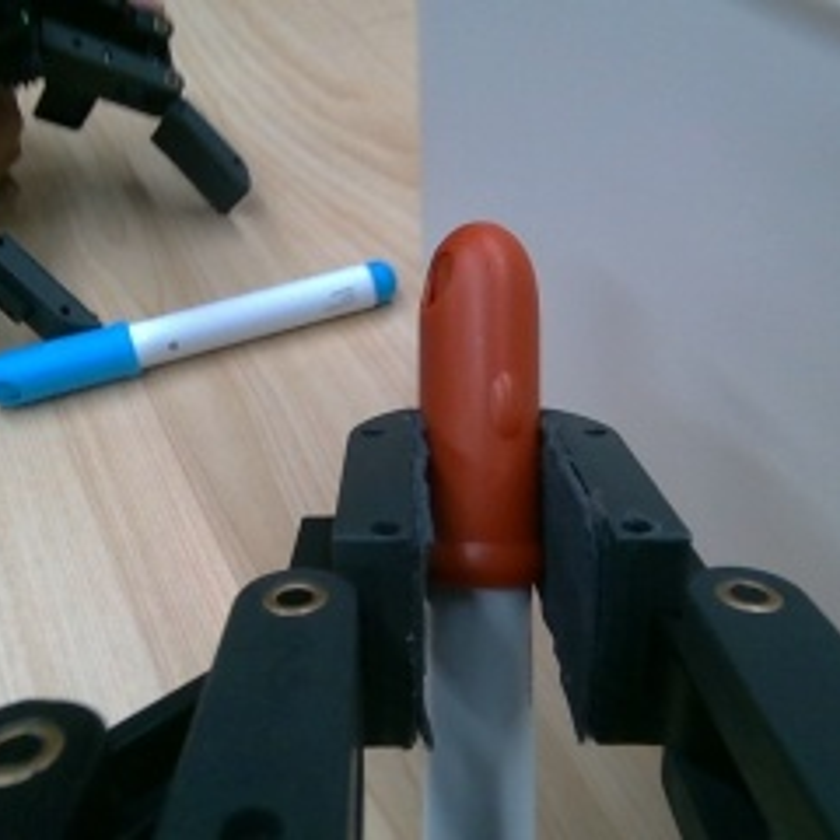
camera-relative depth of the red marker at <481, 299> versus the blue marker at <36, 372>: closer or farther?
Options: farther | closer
closer

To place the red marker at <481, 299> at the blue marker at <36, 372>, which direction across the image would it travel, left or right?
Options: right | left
left

